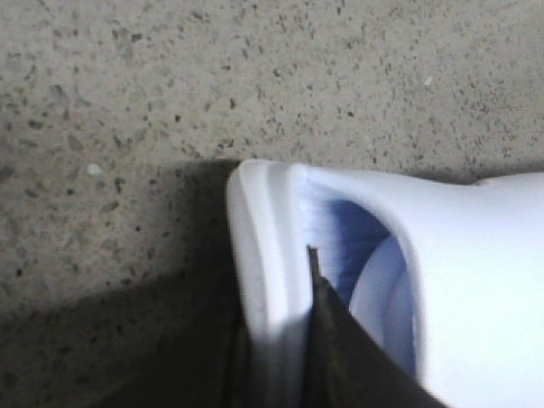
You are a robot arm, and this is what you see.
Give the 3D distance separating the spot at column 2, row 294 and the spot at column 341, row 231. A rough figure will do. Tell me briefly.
~8 cm
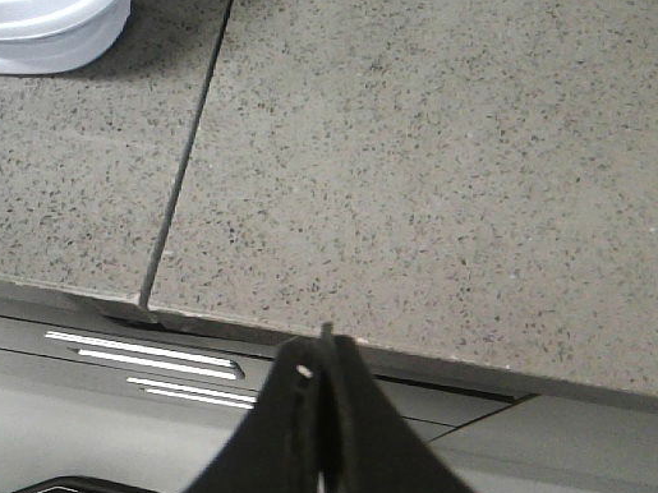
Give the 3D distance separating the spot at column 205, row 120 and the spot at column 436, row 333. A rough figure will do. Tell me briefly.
~15 cm
